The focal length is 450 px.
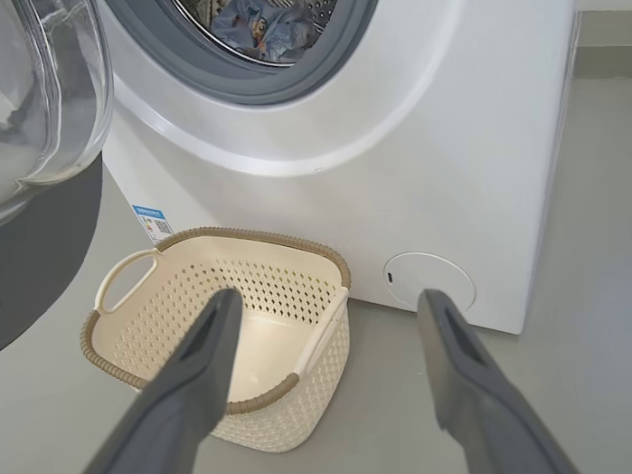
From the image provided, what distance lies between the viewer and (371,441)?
448mm

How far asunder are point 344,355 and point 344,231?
0.446ft

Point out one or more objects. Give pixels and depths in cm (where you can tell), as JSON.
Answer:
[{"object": "basket", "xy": [243, 340]}, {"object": "blue label", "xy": [153, 221], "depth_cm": 67.2}]

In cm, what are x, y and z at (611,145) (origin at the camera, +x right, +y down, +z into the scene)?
(52.7, -16.4, 77.6)

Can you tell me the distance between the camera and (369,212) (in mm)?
466

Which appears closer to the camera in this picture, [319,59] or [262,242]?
[319,59]

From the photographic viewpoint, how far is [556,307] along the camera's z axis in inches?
20.96

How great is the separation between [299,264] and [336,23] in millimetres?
272

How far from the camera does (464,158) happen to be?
1.232 feet

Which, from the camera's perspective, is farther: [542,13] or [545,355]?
[545,355]

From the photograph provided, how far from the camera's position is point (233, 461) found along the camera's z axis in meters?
0.460

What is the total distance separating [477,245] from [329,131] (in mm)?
183

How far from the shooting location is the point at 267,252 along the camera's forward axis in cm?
55.0

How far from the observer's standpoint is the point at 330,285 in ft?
1.681

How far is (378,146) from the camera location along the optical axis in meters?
0.405

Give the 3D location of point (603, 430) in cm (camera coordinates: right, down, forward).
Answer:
(27.0, 18.1, 41.2)

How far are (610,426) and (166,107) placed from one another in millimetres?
568

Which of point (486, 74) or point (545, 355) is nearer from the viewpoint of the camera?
point (486, 74)
